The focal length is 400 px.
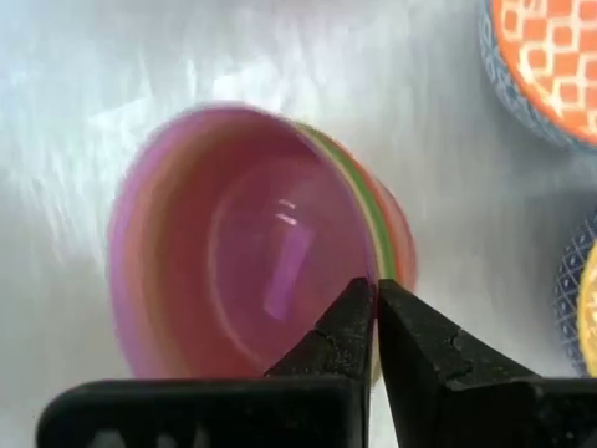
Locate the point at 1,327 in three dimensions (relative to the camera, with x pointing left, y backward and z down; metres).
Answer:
(0.169, -0.245, 0.060)

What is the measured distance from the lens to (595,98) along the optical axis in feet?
0.607

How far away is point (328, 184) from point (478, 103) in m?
0.117

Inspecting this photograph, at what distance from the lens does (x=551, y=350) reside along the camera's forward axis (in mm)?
203

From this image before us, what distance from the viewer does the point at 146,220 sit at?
0.474 ft

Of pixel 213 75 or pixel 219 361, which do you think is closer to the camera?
pixel 219 361

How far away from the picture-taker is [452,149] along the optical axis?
0.680 feet

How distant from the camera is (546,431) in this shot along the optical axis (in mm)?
34

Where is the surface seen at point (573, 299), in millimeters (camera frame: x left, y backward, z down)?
(-111, -152, 30)

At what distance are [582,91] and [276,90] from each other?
15.6 centimetres

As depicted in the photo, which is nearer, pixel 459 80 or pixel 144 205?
pixel 144 205

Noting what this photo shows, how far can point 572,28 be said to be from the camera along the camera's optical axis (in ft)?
0.616

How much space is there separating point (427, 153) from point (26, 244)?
22.9cm

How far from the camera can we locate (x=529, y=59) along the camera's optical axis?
0.628 ft

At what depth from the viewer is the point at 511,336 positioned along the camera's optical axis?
205 mm

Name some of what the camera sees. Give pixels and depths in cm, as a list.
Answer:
- small bowl (248, 291): 15.5 cm

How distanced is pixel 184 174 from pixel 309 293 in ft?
0.199

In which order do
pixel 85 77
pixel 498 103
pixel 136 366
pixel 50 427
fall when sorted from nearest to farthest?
pixel 50 427 → pixel 136 366 → pixel 498 103 → pixel 85 77
